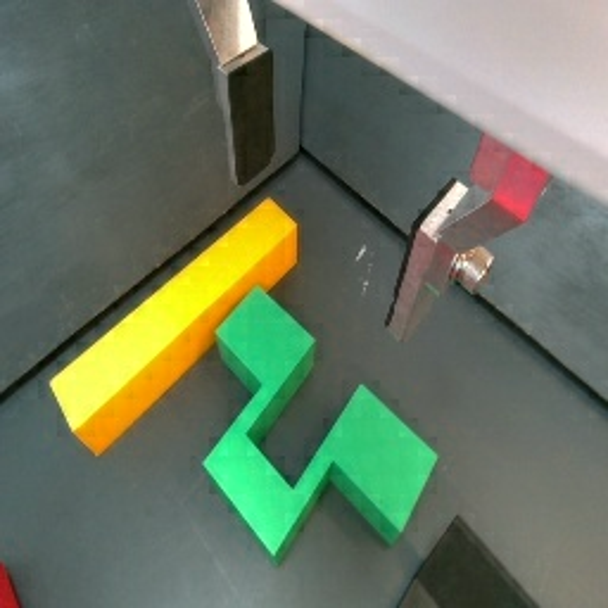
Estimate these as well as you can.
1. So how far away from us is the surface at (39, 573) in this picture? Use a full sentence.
The picture puts the surface at (39, 573) at a depth of 23.0 centimetres.
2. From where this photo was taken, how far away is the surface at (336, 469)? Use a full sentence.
In camera coordinates, the surface at (336, 469) has a depth of 23.7 centimetres.
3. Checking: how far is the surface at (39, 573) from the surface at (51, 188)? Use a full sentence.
A string stretched from the surface at (39, 573) to the surface at (51, 188) would measure 20.4 centimetres.
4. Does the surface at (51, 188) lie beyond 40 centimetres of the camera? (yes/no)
No.
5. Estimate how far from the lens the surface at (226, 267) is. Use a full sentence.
The distance between the camera and the surface at (226, 267) comes out to 29.5 centimetres.
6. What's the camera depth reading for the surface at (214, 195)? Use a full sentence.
As far as I can tell, the surface at (214, 195) is 35.7 centimetres from the camera.
